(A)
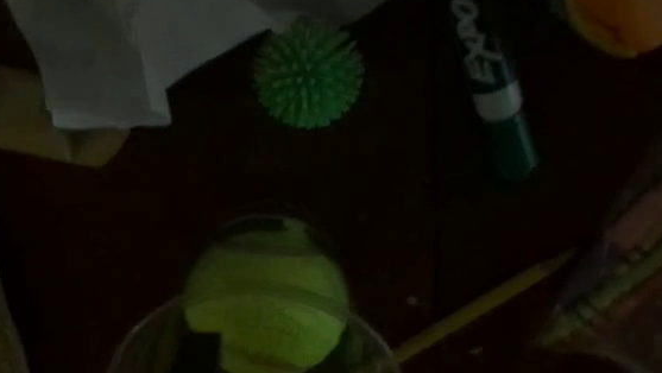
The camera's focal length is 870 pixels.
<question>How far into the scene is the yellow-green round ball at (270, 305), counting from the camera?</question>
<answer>approx. 28.1 cm</answer>
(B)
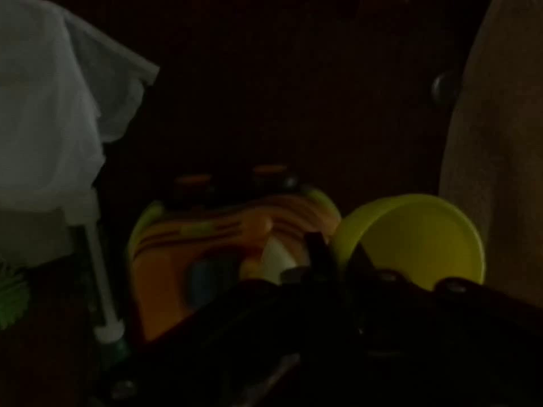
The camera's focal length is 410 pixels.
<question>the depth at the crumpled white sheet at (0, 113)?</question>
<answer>approx. 19.6 cm</answer>
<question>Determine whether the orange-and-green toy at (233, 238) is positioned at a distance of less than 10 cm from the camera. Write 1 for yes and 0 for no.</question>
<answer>0</answer>
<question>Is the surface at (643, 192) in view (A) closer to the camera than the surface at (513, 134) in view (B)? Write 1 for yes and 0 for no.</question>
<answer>0</answer>
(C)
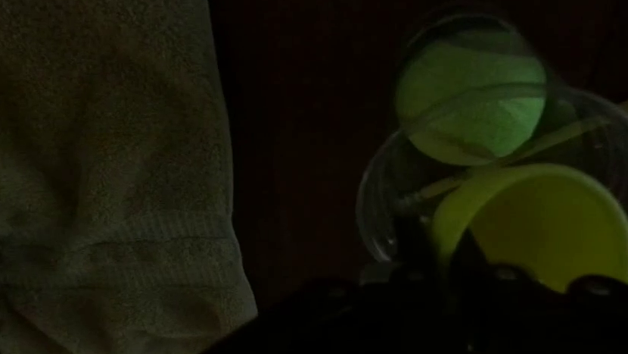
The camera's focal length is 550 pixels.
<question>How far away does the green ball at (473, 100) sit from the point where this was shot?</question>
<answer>approx. 19.9 cm</answer>
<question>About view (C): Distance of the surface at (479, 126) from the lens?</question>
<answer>approx. 20.4 cm</answer>
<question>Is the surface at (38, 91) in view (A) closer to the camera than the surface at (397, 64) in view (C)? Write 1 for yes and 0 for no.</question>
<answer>0</answer>
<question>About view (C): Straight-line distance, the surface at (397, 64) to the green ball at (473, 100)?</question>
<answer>approx. 7.3 cm</answer>
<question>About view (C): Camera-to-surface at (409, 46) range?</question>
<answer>approx. 25.0 cm</answer>
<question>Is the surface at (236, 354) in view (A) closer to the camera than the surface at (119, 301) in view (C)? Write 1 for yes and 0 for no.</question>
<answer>1</answer>
